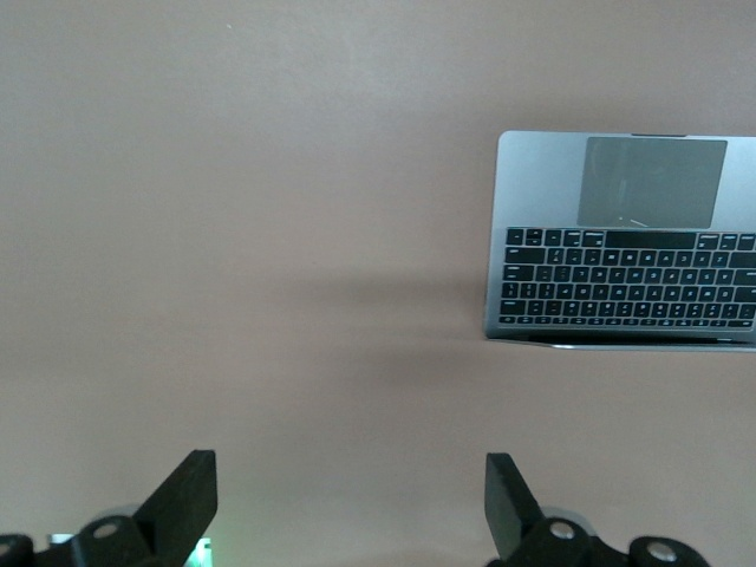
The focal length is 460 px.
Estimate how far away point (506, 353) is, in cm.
49.5
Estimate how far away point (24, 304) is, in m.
0.48
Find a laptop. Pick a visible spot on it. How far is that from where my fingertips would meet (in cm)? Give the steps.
Where the fingertips would meet: pixel (352, 461), depth: about 16.4 cm
Laptop: pixel (623, 233), depth: about 45.4 cm
Forward = object depth - fingertip depth = 45.4 - 16.4 = 29.0 cm
Right of the fingertips: about 25.1 cm
Down from the fingertips: about -11.8 cm
Straight-line distance = sqrt(forward^2 + right^2 + down^2) = sqrt(29.0^2 + 25.1^2 + (-11.8)^2) = 40.1 cm
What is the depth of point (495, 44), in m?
0.41
